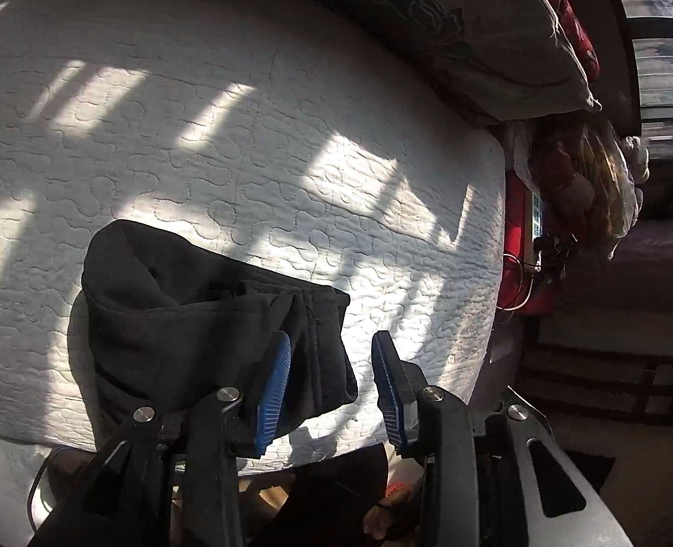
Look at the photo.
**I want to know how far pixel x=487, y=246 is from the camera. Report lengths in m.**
Pixel x=487, y=246 sits about 0.491 m away.

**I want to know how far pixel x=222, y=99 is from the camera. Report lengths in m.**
Pixel x=222, y=99 sits about 0.202 m away.

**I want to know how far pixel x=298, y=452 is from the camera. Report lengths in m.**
Pixel x=298, y=452 sits about 0.283 m away.

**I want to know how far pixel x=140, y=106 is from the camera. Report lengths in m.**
Pixel x=140, y=106 sits about 0.163 m away.

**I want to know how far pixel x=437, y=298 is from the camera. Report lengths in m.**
Pixel x=437, y=298 sits about 0.399 m away.

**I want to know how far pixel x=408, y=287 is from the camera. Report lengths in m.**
Pixel x=408, y=287 sits about 0.360 m away.

